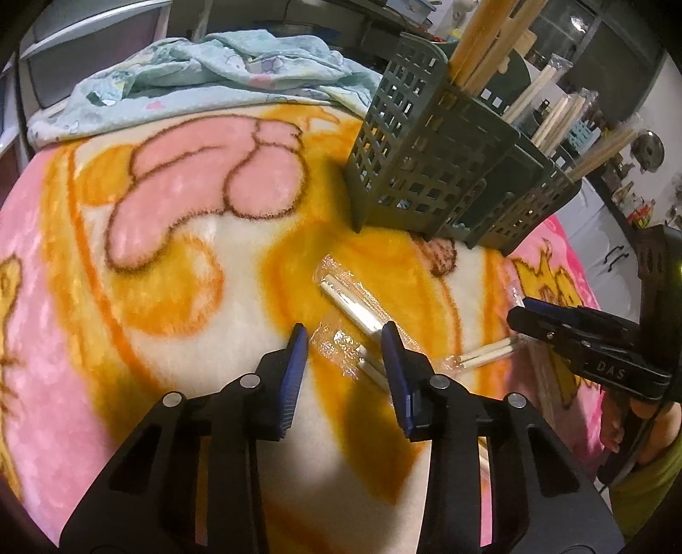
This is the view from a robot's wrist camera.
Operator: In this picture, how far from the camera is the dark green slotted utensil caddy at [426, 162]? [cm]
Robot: 13.1 centimetres from the camera.
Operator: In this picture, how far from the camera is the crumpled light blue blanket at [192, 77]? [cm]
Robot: 19.4 centimetres from the camera.
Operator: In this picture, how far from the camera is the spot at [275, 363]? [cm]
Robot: 9.0 centimetres from the camera.
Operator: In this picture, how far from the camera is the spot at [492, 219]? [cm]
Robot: 18.2 centimetres from the camera.
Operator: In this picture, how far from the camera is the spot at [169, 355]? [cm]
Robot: 9.1 centimetres from the camera.
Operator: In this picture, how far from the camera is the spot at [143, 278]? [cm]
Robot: 10.2 centimetres from the camera.
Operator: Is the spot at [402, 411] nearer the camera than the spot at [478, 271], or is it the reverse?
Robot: The spot at [402, 411] is nearer.
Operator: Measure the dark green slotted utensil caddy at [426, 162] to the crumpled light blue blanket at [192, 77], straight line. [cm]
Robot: Straight line: 26.7 centimetres.
